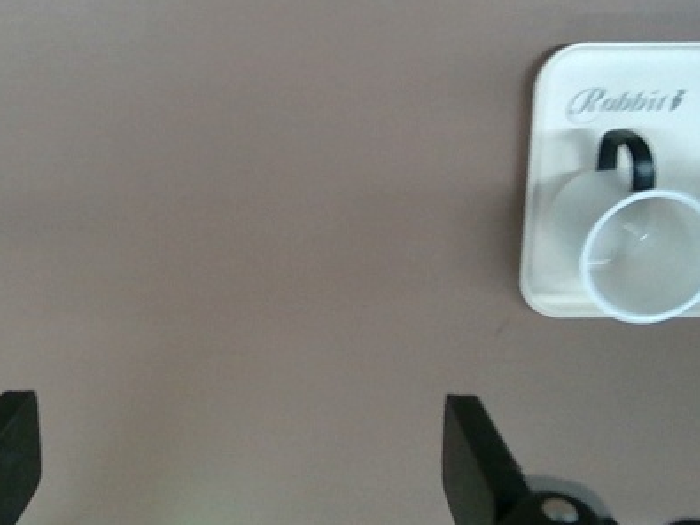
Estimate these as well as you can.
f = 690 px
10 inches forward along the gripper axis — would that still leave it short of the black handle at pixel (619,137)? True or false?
True
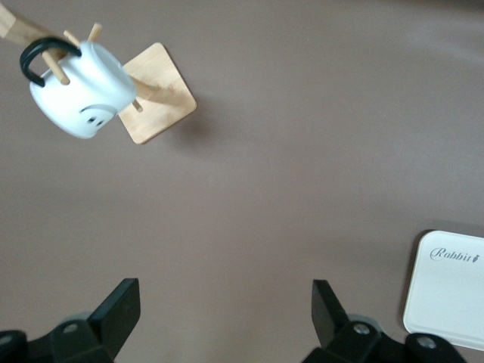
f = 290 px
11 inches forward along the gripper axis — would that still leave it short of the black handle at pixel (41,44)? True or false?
False
